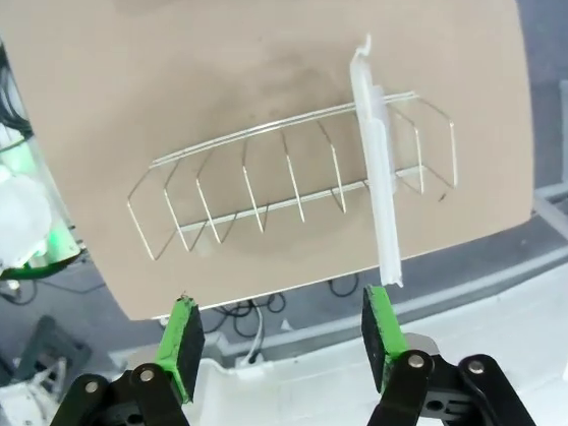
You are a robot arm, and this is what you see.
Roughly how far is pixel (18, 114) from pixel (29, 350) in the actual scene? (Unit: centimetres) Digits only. 167.6
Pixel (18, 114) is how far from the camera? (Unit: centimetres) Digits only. 51.6
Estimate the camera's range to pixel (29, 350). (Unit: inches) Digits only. 62.0
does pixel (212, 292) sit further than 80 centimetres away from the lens No
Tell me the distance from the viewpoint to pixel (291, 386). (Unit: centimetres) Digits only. 170.1
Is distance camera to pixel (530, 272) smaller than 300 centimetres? Yes
